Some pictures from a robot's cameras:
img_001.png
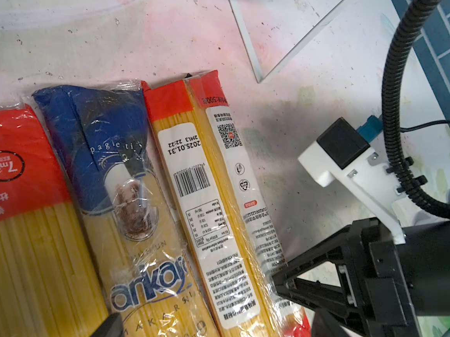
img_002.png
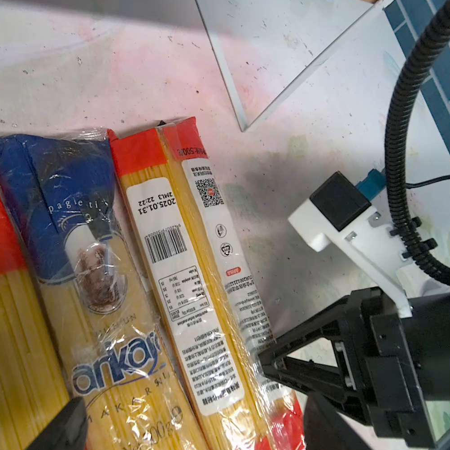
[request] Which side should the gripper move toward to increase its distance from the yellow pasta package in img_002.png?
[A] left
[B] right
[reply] B
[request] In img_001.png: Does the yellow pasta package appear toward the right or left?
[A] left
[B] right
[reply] A
